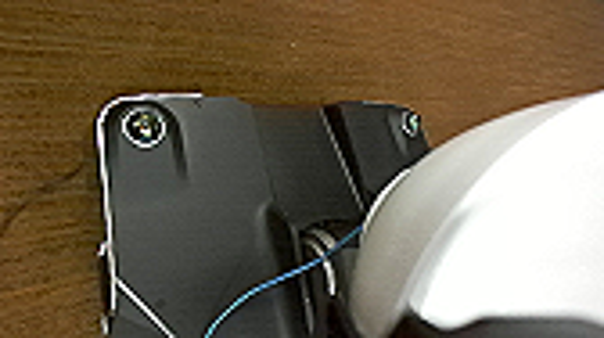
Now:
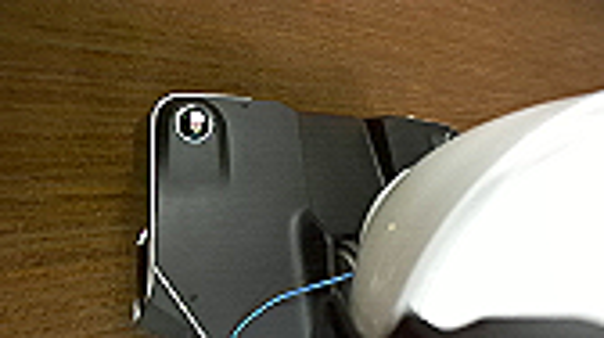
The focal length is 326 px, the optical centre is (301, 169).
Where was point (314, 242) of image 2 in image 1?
[279, 234]
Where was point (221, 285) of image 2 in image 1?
[189, 288]
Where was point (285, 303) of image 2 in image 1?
[259, 296]
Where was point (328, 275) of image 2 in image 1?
[297, 265]
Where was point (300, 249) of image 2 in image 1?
[267, 243]
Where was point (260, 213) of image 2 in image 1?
[223, 212]
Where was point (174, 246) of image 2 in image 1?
[135, 255]
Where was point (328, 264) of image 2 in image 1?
[296, 255]
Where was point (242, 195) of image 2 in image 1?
[203, 196]
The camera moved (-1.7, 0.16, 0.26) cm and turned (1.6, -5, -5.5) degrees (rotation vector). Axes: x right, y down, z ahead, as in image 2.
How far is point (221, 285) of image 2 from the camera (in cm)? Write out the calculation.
Same point in image 1: (189, 288)
Lens distortion: small
With the camera's turn undone = (189, 288) rotated by (-1.6, 5, 5.5) degrees = (208, 285)
Shift in x = 208 − 221 = -13 px
Pixels from centre = 208 − 301 = -93 px
Depth = (focal length × move right − pixels from centre × move ahead) ÷ shift = (326 × (-1.7) − (-93) × 0.26) ÷ (-13) = (-554.2 − (-24.18)) ÷ (-13) = -530.02 ÷ (-13) = 40.8 cm
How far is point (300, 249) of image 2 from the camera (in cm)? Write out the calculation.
Same point in image 1: (267, 243)
Lens distortion: small
With the camera's turn undone = (267, 243) rotated by (-1.6, 5, 5.5) degrees = (288, 250)
Shift in x = 288 − 300 = -12 px
Pixels from centre = 288 − 301 = -13 px
Depth = (focal length × move right − pixels from centre × move ahead) ÷ shift = (326 × (-1.7) − (-13) × 0.26) ÷ (-12) = (-554.2 − (-3.38)) ÷ (-12) = -550.82 ÷ (-12) = 45.9 cm
